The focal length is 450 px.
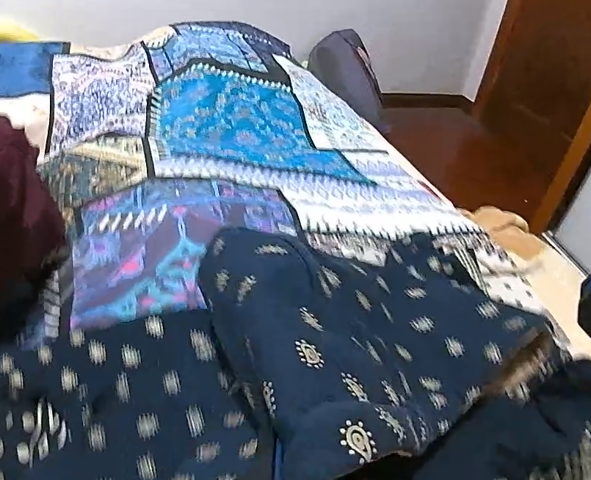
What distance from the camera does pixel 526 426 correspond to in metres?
0.233

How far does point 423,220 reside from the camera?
0.484m

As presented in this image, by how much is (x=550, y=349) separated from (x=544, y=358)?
0.033 feet

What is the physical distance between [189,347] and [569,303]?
38.4 cm

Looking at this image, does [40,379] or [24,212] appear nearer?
[40,379]

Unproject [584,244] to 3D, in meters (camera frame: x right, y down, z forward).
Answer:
(0.873, -0.026, 1.178)

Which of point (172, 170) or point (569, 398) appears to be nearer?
point (569, 398)

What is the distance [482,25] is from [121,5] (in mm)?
1655

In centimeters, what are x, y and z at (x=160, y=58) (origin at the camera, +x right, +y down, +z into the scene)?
(-21.4, -30.3, 67.2)

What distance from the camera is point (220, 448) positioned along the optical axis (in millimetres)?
201

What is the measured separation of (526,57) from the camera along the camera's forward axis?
1801 millimetres

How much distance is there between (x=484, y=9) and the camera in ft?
6.200

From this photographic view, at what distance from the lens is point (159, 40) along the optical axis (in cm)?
70.6

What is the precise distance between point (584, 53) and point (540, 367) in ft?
6.089

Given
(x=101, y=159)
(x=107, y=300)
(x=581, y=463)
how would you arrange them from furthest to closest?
(x=101, y=159) → (x=107, y=300) → (x=581, y=463)

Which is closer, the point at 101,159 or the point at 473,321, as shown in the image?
the point at 473,321

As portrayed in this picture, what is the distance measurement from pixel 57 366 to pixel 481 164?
186.9 cm

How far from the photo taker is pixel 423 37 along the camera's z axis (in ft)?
6.170

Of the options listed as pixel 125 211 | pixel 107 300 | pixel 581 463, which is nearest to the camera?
pixel 581 463

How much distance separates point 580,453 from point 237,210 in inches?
13.00

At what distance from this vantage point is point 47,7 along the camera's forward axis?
3.701 feet

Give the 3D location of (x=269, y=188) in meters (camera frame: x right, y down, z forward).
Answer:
(-0.026, -0.051, 0.449)

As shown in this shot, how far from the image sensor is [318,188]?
1.614 feet
